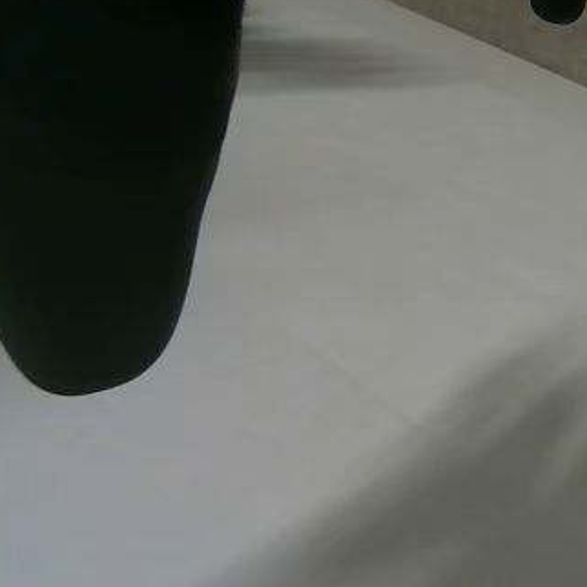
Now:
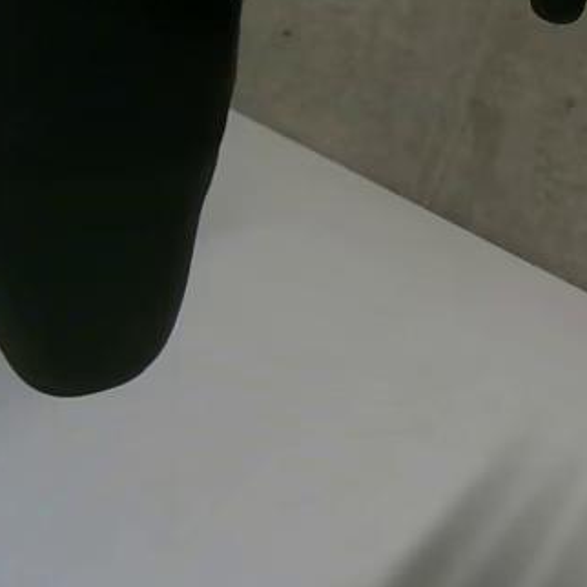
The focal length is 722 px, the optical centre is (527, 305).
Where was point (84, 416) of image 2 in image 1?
[522, 326]
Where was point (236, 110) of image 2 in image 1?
[492, 46]
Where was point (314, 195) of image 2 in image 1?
out of view
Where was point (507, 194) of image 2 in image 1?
out of view
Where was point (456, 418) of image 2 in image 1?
out of view
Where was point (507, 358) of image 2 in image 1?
out of view
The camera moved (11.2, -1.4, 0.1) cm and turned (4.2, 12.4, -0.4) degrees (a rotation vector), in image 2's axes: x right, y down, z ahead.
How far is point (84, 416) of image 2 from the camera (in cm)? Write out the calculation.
Match in image 1: (522, 326)
Lens distortion: small
Corrected for the turn = (522, 326) rotated by (-4.2, -12.4, 0.4) degrees = (362, 380)
Disparity in x = 362 - 84 = 278 px
Pixels from centre = 362 - 527 = -165 px
Depth = (focal length * move right - pixels from centre * move ahead) / disparity = (722 * 11.2 - (-165) * 0.1) / 278 = (8086.4 - (-16.5)) / 278 = 8102.9 / 278 = 29.1 cm
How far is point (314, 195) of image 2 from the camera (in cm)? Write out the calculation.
Match in image 1: out of view, so can't triangulate
Depth by eye ≈ 62.5 cm
